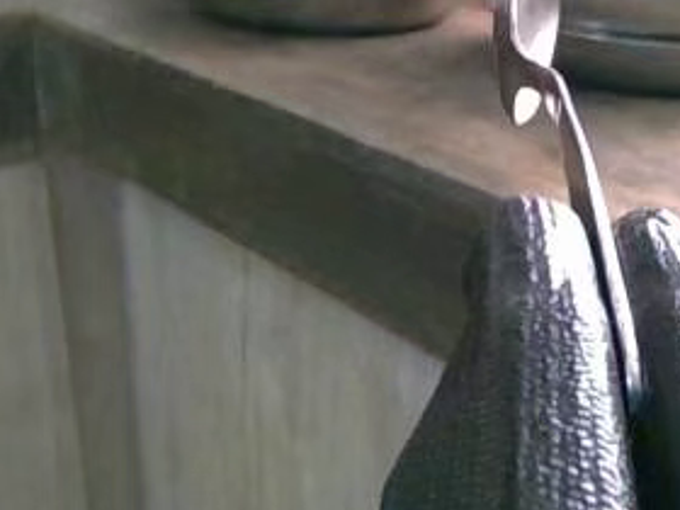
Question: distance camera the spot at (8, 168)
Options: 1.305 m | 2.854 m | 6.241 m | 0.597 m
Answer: 0.597 m

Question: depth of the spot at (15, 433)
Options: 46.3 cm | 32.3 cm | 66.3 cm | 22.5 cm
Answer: 66.3 cm

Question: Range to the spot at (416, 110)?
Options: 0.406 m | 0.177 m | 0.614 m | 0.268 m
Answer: 0.406 m

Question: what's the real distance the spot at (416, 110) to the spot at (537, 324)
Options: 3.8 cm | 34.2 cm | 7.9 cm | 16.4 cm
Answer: 34.2 cm

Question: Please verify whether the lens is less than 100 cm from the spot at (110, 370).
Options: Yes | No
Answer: Yes

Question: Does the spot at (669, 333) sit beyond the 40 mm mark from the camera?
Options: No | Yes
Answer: Yes

